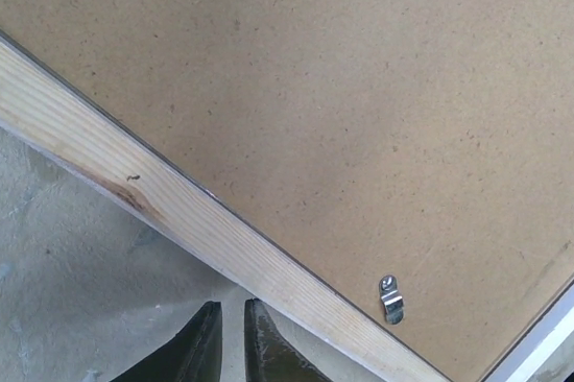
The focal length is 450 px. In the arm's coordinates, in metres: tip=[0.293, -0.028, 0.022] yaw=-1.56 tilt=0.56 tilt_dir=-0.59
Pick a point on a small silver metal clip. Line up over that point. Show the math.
Small silver metal clip: pixel (390, 297)
Spot straight below the gripper: (224, 292)
Gap right in the image: about 0.068 m
Gap up in the image: about -0.013 m
Image right, in the arm's axes = (cos(yaw), sin(yaw)) = (cos(-1.56), sin(-1.56)) = (0.011, -1.000)
Image up, in the arm's axes = (-sin(yaw), cos(yaw)) = (1.000, 0.011)
Move = gap right * image right + gap up * image up = 0.068 * (0.011, -1.000) + (-0.013) * (1.000, 0.011) = (-0.012, -0.068) m
Goal = tip + move = (0.293, -0.028) + (-0.012, -0.068) = (0.281, -0.096) m
Distance to move = sqrt((-0.012)^2 + (-0.068)^2) = 0.069 m
Lined up to begin with (within 0.02 m)? 0.069 >= 0.02, so no
